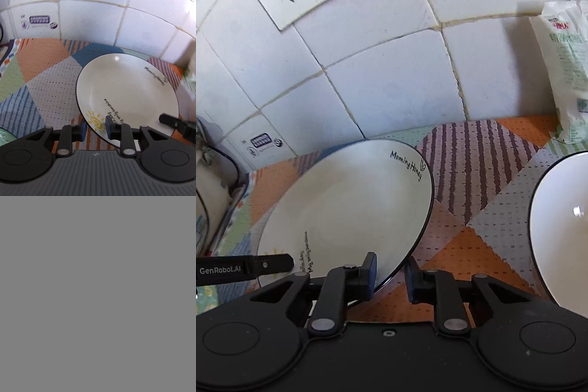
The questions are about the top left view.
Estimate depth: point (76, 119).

~193 millimeters

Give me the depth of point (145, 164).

~49 millimeters

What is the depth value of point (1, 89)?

~187 millimeters

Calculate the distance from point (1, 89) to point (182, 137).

~439 millimeters

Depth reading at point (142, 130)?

~89 millimeters

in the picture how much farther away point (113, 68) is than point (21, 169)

~155 millimeters

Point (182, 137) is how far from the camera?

~203 millimeters

